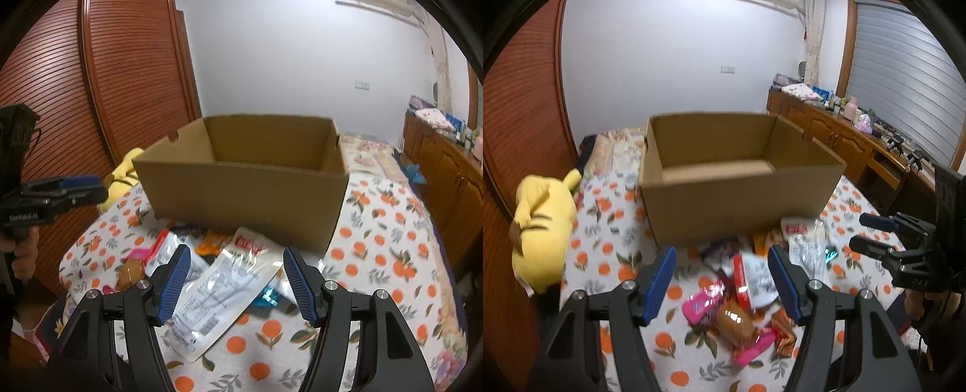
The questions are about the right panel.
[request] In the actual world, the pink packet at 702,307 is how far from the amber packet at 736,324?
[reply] 2.0 in.
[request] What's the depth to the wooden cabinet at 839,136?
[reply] 50.7 in.
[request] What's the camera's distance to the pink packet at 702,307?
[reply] 7.7 in.
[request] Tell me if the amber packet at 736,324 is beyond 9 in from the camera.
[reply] No.
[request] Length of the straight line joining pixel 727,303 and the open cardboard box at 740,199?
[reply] 4.9 in.
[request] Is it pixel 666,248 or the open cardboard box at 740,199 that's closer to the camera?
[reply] Pixel 666,248.
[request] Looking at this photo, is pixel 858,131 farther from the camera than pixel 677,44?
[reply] No.
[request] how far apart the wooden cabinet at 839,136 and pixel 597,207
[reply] 66.3 in.
